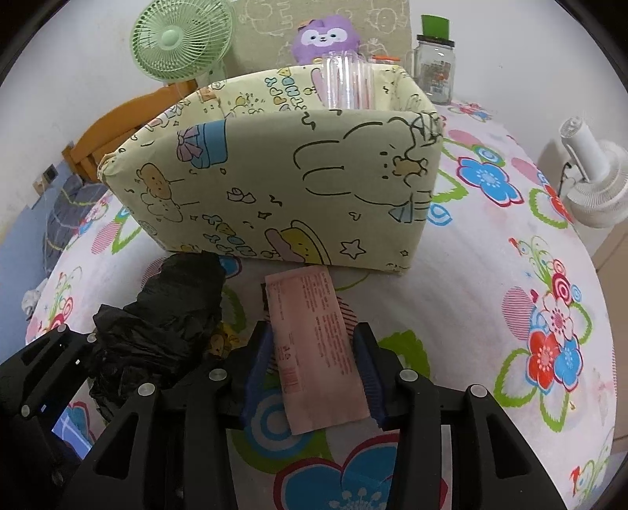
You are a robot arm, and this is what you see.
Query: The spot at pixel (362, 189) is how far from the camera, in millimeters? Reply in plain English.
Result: The estimated depth of the spot at pixel (362, 189) from the camera is 93 millimeters.
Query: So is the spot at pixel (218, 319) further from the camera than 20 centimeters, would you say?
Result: no
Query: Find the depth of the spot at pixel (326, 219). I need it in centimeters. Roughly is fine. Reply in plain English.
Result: The depth of the spot at pixel (326, 219) is 11 centimeters.
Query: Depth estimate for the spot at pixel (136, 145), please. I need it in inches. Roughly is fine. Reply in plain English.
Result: The camera is separated from the spot at pixel (136, 145) by 5 inches.
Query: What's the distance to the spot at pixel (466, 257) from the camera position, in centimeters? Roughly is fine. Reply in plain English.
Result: The estimated depth of the spot at pixel (466, 257) from the camera is 14 centimeters.
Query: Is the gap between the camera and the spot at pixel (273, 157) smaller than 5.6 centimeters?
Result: no
